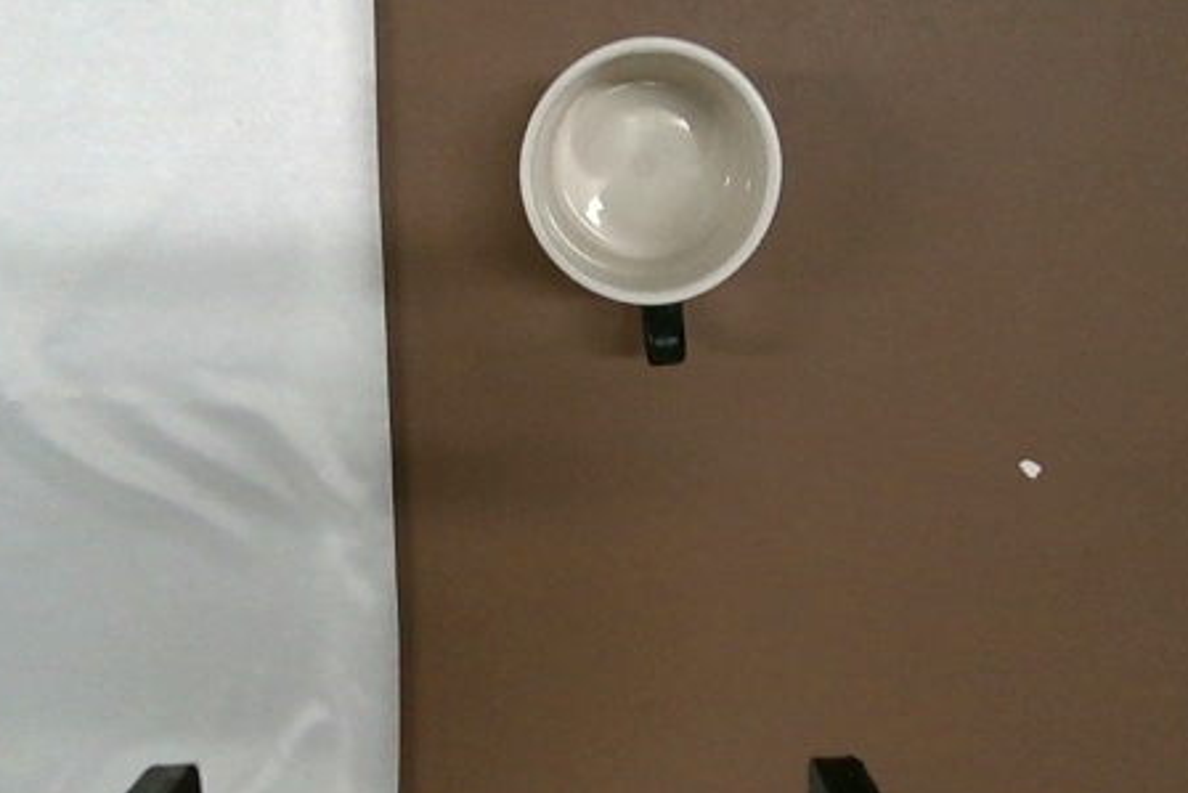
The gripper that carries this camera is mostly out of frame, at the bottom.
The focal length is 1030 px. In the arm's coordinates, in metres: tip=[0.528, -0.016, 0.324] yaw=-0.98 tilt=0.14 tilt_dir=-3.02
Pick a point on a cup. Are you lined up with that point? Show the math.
Cup: pixel (651, 171)
Where the gripper would land: (590, 362)
Offset right in the picture ≈ 0.027 m
Offset up in the picture ≈ 0.087 m
Picture right, in the arm's axes = (cos(yaw), sin(yaw)) = (cos(-0.98), sin(-0.98)) = (0.557, -0.830)
Picture up, in the arm's axes = (-sin(yaw), cos(yaw)) = (0.830, 0.557)
Move = offset right × picture right + offset up × picture up = 0.027 × (0.557, -0.830) + 0.087 × (0.830, 0.557) = (0.087, 0.026) m
Goal = tip + move = (0.528, -0.016) + (0.087, 0.026) = (0.615, 0.010) m
Distance to move = √(0.087² + 0.026²) = 0.091 m
Lined up (within 0.02 m)? 0.091 ≥ 0.02, so no
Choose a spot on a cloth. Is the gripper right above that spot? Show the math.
Cloth: pixel (59, 505)
Where the gripper would land: (590, 362)
Offset right in the picture ≈ -0.264 m
Offset up in the picture ≈ -0.072 m
Picture right, in the arm's axes = (cos(yaw), sin(yaw)) = (cos(-0.98), sin(-0.98)) = (0.557, -0.830)
Picture up, in the arm's axes = (-sin(yaw), cos(yaw)) = (0.830, 0.557)
Move = offset right × picture right + offset up × picture up = -0.264 × (0.557, -0.830) + (-0.072) × (0.830, 0.557) = (-0.207, 0.179) m
Goal = tip + move = (0.528, -0.016) + (-0.207, 0.179) = (0.321, 0.163) m
Distance to move = √((-0.207)² + 0.179²) = 0.274 m
Lined up (within 0.02 m)? 0.274 ≥ 0.02, so no
